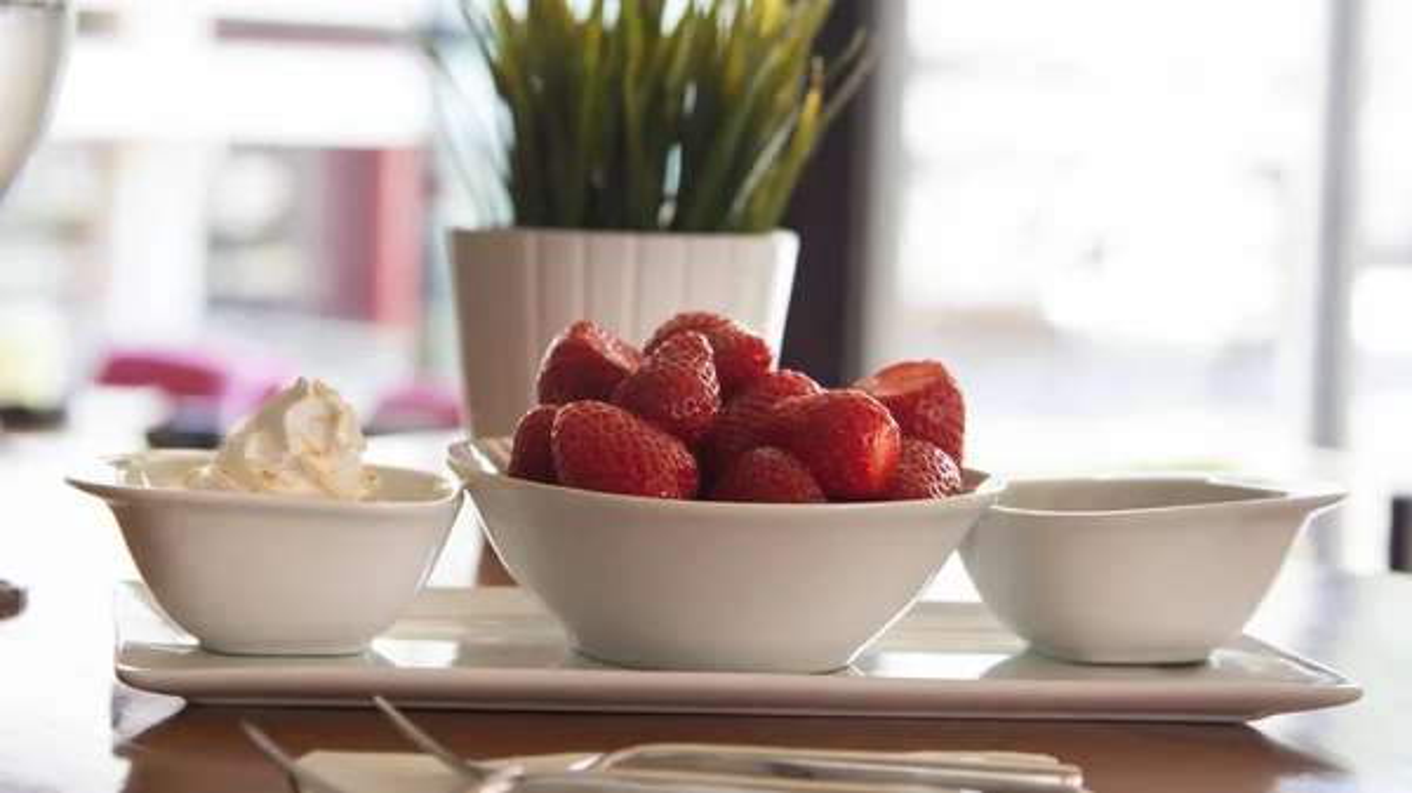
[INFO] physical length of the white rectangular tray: 339 mm
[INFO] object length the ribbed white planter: 132 mm
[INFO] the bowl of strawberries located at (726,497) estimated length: 144 mm
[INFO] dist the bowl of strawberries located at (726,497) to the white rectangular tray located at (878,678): 66 mm
